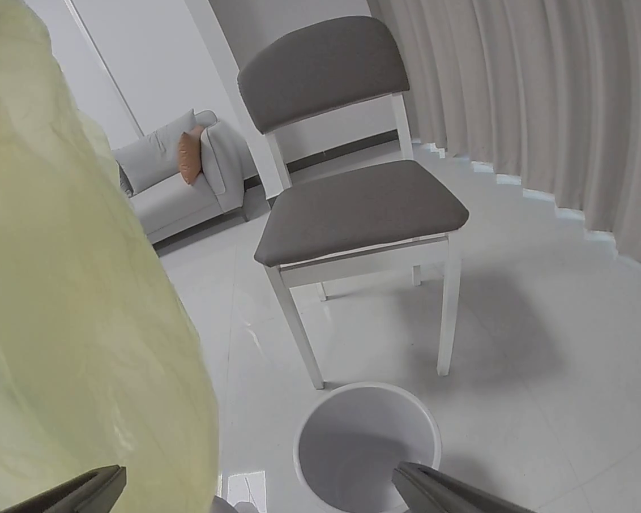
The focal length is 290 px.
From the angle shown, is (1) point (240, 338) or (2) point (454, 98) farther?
(2) point (454, 98)

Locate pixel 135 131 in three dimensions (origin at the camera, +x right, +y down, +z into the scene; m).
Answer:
(-1.457, -1.123, 2.115)

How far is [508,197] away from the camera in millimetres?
1411

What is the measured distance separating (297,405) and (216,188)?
1.429 meters

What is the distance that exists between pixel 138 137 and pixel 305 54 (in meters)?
2.146

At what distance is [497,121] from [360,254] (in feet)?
4.659

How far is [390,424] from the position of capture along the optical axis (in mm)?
512

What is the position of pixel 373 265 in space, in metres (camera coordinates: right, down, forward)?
(0.096, 0.014, 0.542)

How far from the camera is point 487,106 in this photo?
1465 millimetres

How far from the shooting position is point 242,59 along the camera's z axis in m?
2.046

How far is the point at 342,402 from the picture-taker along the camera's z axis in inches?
19.25

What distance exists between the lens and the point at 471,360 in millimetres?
727

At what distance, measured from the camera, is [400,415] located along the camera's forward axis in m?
0.478

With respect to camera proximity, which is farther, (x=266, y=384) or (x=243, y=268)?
(x=243, y=268)

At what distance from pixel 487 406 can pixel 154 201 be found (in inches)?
77.27

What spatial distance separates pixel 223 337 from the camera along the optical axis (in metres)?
1.031

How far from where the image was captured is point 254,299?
1.181m

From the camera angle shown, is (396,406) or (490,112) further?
(490,112)

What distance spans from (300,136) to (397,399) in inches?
92.92

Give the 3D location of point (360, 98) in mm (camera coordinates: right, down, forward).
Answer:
(108, -384, 710)

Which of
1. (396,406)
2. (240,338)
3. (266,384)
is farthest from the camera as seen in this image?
(240,338)

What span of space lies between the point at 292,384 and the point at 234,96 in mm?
1554

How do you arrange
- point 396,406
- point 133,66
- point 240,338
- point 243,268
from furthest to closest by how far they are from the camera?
point 133,66, point 243,268, point 240,338, point 396,406
